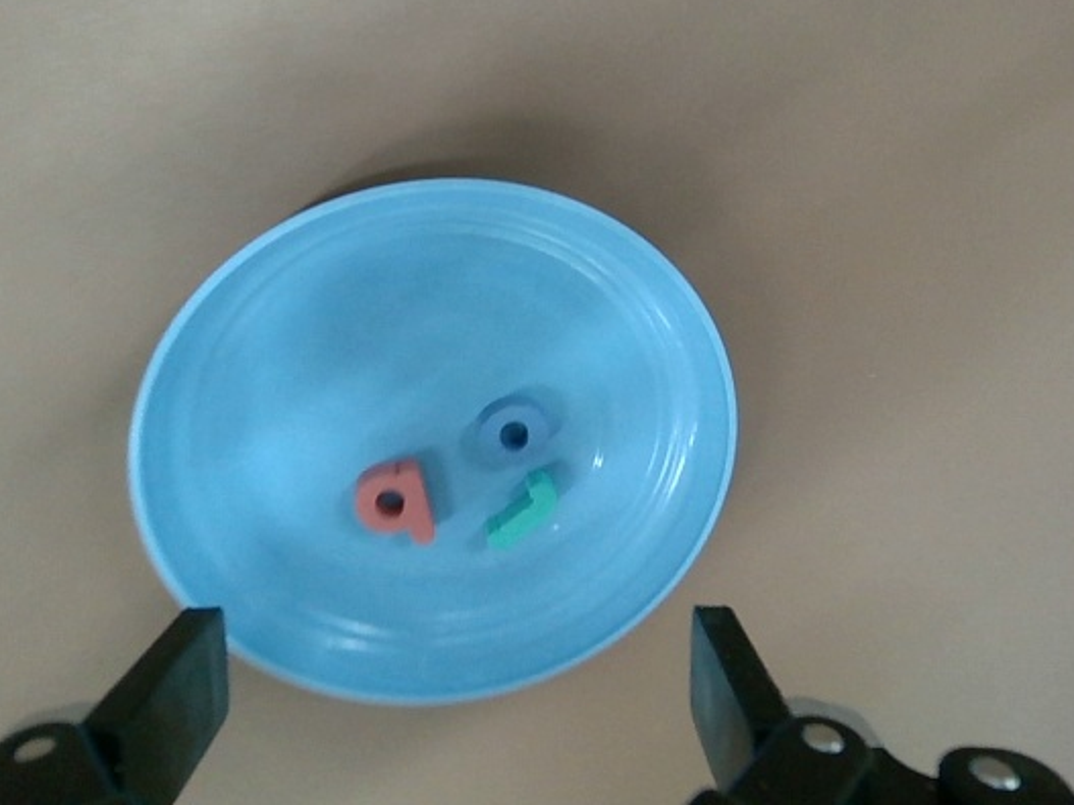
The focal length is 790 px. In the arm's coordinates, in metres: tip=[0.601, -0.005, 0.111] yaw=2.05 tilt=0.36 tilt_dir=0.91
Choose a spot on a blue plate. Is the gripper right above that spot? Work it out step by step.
Blue plate: pixel (479, 331)
Going straight down, the gripper lands at: (427, 380)
Error right in the picture: about 0.019 m
Error up in the picture: about 0.016 m
Picture right, in the arm's axes = (cos(yaw), sin(yaw)) = (cos(2.05), sin(2.05)) = (-0.461, 0.887)
Picture up, in the arm's axes = (-sin(yaw), cos(yaw)) = (-0.887, -0.461)
Move = error right * picture right + error up * picture up = 0.019 * (-0.461, 0.887) + 0.016 * (-0.887, -0.461) = (-0.023, 0.009) m
New position = tip + move = (0.601, -0.005) + (-0.023, 0.009) = (0.578, 0.004) m
Length of the move = sqrt((-0.023)^2 + 0.009^2) = 0.025 m
Lined up (within 0.02 m)? 0.025 >= 0.02, so no
